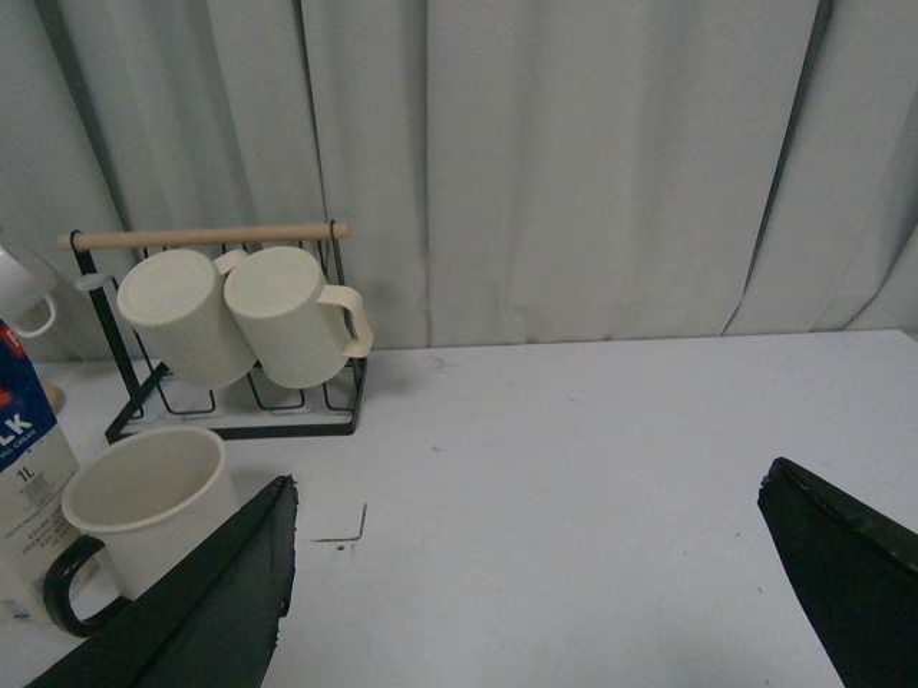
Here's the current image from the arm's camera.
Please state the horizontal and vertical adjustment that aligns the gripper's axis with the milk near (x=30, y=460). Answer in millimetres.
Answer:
Go 253 mm left and 146 mm down.
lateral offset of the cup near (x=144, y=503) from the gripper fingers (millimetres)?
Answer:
Estimate: 231 mm left.
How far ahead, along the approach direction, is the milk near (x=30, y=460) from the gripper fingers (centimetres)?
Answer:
Approx. 17.1 cm.
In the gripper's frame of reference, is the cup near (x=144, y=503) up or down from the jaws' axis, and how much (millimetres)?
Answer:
The gripper should go 224 mm down.
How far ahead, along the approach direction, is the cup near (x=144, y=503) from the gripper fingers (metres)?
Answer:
Around 0.216 m forward.
